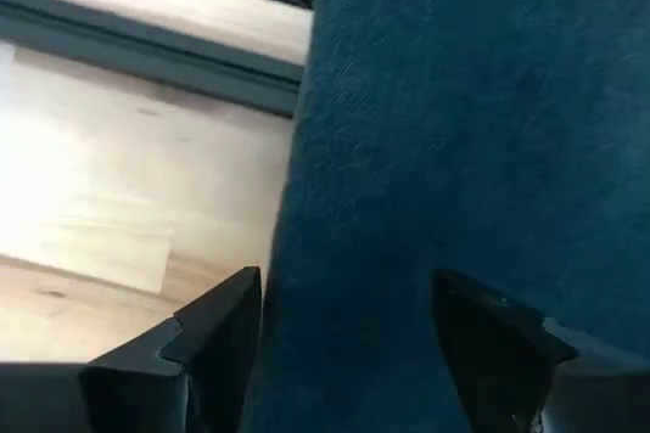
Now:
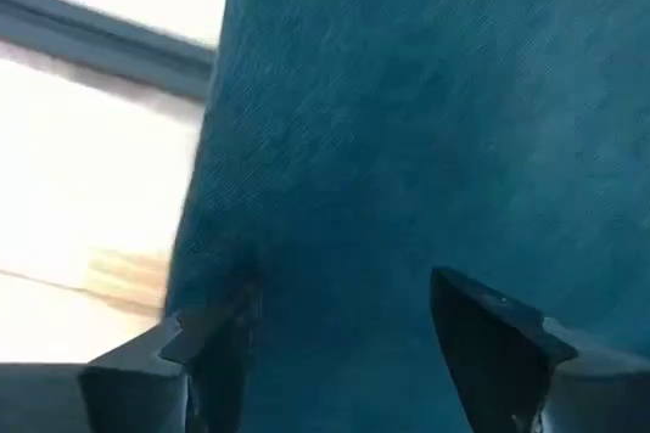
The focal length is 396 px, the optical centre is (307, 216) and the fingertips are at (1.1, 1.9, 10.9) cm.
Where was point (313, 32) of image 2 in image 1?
[402, 39]
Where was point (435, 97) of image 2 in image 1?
[525, 99]
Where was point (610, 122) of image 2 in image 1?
out of view
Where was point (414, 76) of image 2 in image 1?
[504, 77]
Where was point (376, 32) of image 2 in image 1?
[464, 35]
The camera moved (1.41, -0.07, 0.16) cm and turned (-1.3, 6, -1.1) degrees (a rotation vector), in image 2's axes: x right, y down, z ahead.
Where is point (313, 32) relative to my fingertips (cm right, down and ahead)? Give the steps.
Same point in image 1: (402, 39)
Lens distortion: small
With the camera's turn undone = (402, 39) rotated by (1.3, -6, 1.1) degrees = (363, 33)
Disparity in x = 363 - 313 = 50 px
Pixels from centre = 363 - 307 = 56 px
Depth = (focal length * move right - pixels from centre * move ahead) / disparity = (396 * 1.41 - 56 * 0.16) / 50 = (558.36 - 8.96) / 50 = 549.4 / 50 = 11.0 cm
Right of the camera = (x - centre x) * depth / focal length = (313 - 307) * 11.0 / 396 = 0.2 cm
Down from the camera = (y - centre y) * depth / focal length = (32 - 216) * 11.0 / 396 = -5.1 cm
From the fingertips = (right, down, depth) - fingertips = (0.2, -5.1, 11.0) - (1.1, 1.9, 10.9) = (-0.9, -7.0, 0.1) cm
Between the fingers? no
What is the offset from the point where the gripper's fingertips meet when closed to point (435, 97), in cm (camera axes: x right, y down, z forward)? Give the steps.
Same point in image 1: (525, 99)
Lens distortion: small
With the camera's turn undone = (525, 99) rotated by (1.3, -6, 1.1) degrees = (477, 99)
Disparity in x = 477 - 435 = 42 px
Pixels from centre = 477 - 307 = 170 px
Depth = (focal length * move right - pixels from centre * move ahead) / disparity = (396 * 1.41 - 170 * 0.16) / 42 = (558.36 - 27.2) / 42 = 531.16 / 42 = 12.6 cm
Right of the camera = (x - centre x) * depth / focal length = (435 - 307) * 12.6 / 396 = 4.1 cm
Down from the camera = (y - centre y) * depth / focal length = (97 - 216) * 12.6 / 396 = -3.8 cm
From the fingertips = (right, down, depth) - fingertips = (4.1, -3.8, 12.6) - (1.1, 1.9, 10.9) = (3.0, -5.7, 1.7) cm
Between the fingers? no
